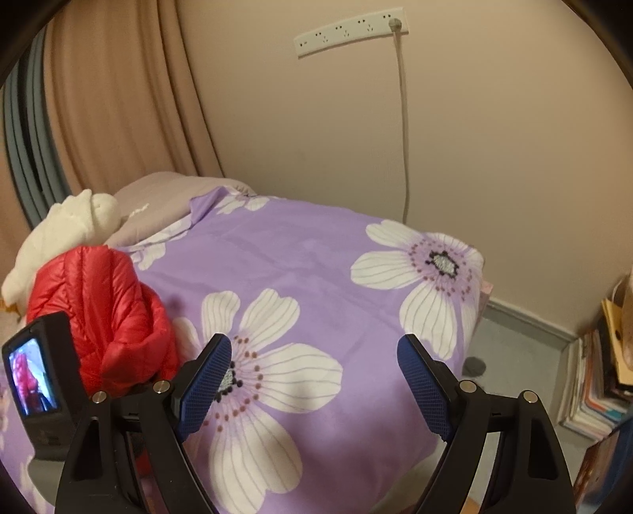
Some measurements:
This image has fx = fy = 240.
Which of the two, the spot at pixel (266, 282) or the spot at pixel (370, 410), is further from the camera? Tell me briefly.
The spot at pixel (266, 282).
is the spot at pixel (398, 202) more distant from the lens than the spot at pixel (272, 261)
yes
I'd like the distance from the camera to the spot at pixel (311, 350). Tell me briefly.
Around 211 mm.
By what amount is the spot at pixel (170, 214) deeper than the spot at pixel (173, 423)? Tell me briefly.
About 477 mm further away.
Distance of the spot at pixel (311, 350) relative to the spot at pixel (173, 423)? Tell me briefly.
Around 164 mm.
